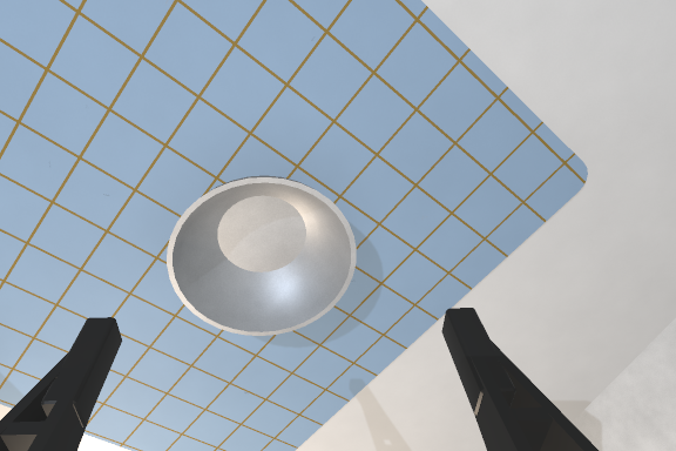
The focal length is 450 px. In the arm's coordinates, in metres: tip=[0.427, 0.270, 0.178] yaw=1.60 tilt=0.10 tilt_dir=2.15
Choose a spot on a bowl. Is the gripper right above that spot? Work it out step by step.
Bowl: pixel (261, 256)
Going straight down, the gripper lands at: (265, 150)
Gap right in the image: about -0.007 m
Gap up in the image: about -0.068 m
Image right, in the arm's axes = (cos(yaw), sin(yaw)) = (cos(1.60), sin(1.60)) = (-0.029, 1.000)
Image up, in the arm's axes = (-sin(yaw), cos(yaw)) = (-1.000, -0.029)
Move = gap right * image right + gap up * image up = -0.007 * (-0.029, 1.000) + (-0.068) * (-1.000, -0.029) = (0.068, -0.005) m
Target = tip + move = (0.427, 0.270) + (0.068, -0.005) = (0.495, 0.265) m
Distance to move = sqrt(0.068^2 + (-0.005)^2) = 0.068 m
Lined up (within 0.02 m)? 0.068 >= 0.02, so no
